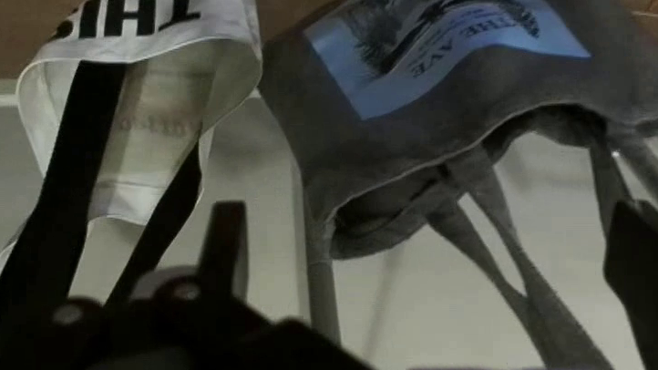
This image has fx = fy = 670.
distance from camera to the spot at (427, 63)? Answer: 49.3 centimetres.
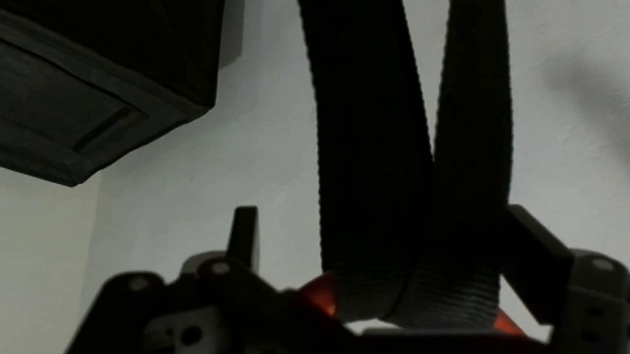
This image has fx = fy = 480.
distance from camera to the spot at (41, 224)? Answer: 117.3 centimetres.
